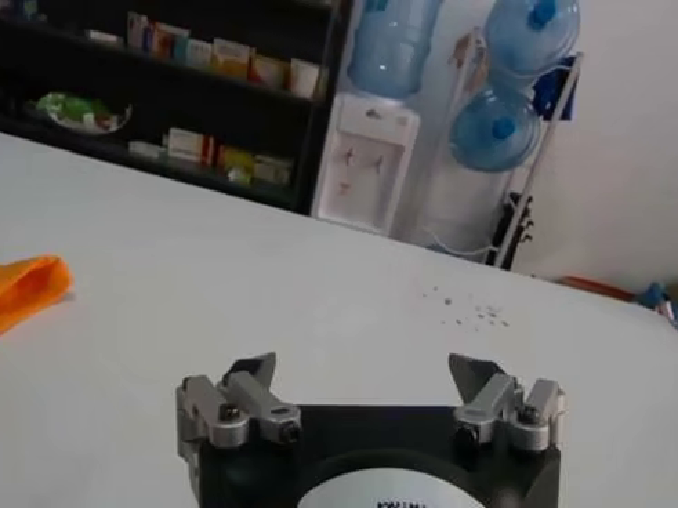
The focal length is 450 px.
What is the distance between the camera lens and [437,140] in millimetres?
1817

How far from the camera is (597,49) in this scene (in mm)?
1682

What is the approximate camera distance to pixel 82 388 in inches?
12.29

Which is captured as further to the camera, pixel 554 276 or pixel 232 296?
pixel 554 276

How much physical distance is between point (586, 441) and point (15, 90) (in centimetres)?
238.8

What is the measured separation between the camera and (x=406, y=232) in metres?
1.976

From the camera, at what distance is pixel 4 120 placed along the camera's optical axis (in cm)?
179.0

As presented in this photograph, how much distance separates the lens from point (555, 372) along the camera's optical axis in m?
0.463

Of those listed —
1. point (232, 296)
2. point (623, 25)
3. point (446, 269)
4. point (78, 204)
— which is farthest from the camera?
point (623, 25)

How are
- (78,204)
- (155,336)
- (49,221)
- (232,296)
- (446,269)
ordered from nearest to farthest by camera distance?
(155,336) < (232,296) < (49,221) < (78,204) < (446,269)

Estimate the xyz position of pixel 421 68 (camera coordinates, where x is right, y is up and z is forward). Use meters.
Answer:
(0.283, 0.635, 1.544)

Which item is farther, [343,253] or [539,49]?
[539,49]

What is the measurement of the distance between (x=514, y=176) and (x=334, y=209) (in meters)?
0.782

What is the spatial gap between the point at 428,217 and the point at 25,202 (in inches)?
65.87

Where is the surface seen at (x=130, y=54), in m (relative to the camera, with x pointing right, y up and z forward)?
(-0.783, 0.748, 1.693)

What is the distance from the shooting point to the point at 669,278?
6.581 ft

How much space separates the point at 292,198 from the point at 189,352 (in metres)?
1.460

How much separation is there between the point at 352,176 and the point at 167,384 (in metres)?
1.362

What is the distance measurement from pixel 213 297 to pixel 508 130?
3.957 feet

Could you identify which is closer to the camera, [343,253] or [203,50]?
[343,253]

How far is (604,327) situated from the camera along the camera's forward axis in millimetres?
579

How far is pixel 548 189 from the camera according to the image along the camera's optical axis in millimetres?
1917

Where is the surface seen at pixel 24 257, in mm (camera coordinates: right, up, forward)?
(-304, -3, 435)
